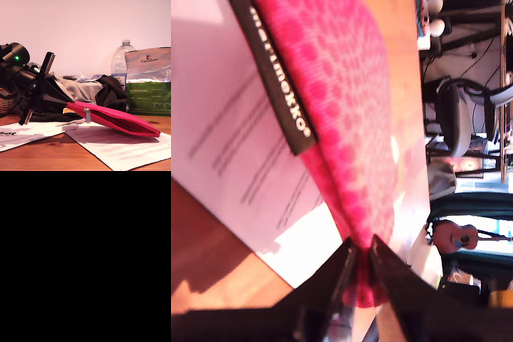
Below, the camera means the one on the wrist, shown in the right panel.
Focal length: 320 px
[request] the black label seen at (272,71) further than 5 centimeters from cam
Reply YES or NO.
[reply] YES
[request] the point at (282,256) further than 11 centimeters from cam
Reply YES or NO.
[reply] YES
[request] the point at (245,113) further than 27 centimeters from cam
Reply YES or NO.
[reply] NO
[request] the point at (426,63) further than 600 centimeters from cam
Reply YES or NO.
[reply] NO
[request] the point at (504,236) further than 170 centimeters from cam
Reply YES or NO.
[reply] YES
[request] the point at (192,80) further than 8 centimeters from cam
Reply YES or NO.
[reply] YES
